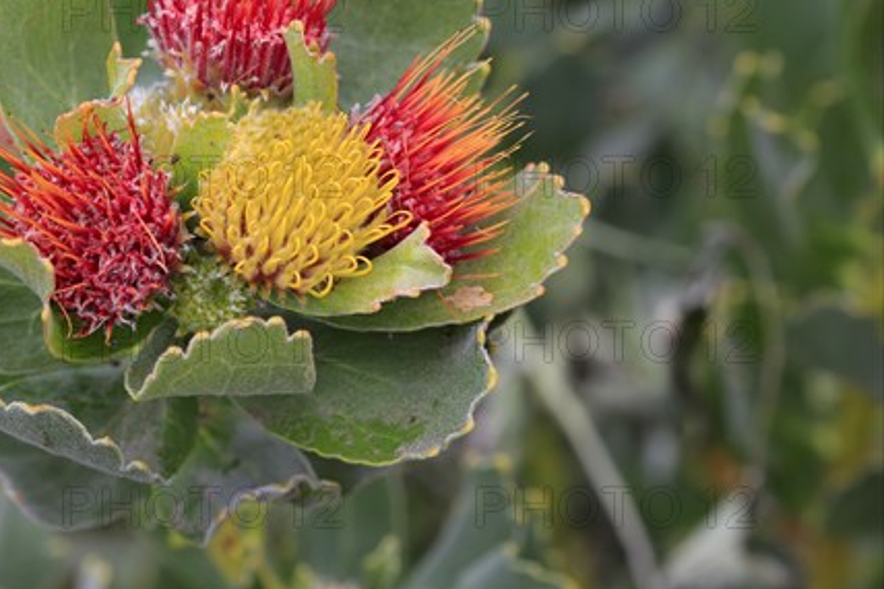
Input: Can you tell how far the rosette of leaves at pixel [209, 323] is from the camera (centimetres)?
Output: 33.9 centimetres
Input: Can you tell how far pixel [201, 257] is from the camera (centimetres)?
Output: 34.4 centimetres
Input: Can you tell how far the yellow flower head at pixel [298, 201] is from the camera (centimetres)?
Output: 32.8 centimetres
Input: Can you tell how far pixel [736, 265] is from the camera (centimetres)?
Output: 46.6 centimetres
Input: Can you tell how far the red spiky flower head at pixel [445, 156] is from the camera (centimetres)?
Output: 34.1 centimetres
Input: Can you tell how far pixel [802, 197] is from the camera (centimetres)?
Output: 47.3 centimetres
